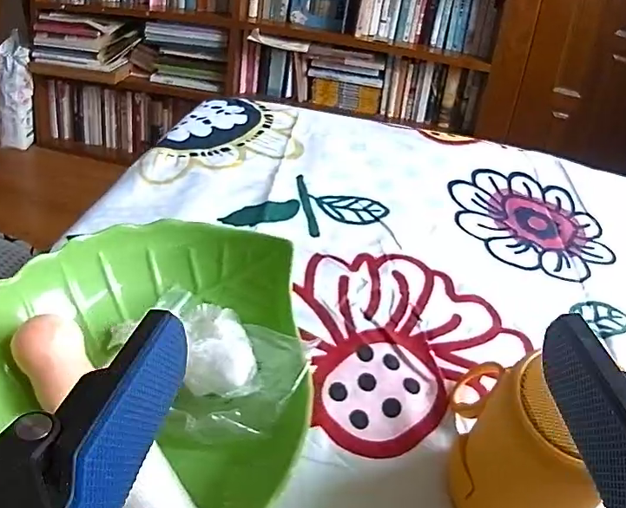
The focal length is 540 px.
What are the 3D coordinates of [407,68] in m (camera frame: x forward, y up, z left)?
(1.531, 0.561, -0.284)

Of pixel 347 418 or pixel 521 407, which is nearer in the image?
pixel 521 407

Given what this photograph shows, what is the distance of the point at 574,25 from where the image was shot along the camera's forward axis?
4.906 ft

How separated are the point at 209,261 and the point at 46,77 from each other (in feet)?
5.850

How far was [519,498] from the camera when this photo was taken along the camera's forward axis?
0.186 metres

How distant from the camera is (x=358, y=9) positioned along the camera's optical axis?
4.716 ft

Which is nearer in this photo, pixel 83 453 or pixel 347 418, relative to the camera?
pixel 83 453

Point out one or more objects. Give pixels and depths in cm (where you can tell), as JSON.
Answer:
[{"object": "green leaf-shaped dish", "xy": [75, 270], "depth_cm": 28.1}, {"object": "crumpled clear plastic wad", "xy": [218, 348]}, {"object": "yellow cylinder", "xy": [513, 460], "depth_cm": 18.3}]

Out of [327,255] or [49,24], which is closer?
[327,255]

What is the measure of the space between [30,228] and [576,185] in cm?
150.1

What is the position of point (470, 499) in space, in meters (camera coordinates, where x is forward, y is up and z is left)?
(0.212, -0.111, -0.066)

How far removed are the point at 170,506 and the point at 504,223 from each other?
13.65 inches

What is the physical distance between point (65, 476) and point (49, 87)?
201.0 centimetres

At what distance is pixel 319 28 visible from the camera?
4.915 ft

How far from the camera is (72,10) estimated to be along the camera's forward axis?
157.6 centimetres

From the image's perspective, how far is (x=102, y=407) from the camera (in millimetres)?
87

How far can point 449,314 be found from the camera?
13.14 inches

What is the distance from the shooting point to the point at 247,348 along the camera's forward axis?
242 millimetres
